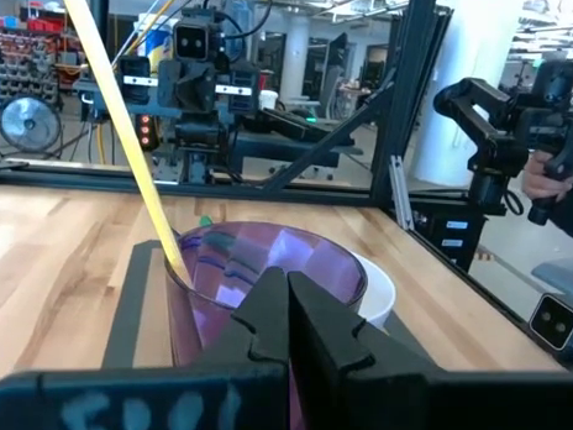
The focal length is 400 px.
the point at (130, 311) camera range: 301 mm
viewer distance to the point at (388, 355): 64 mm
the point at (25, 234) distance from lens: 371 mm
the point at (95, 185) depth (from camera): 501 mm
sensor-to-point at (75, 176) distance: 526 mm
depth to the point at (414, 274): 465 mm
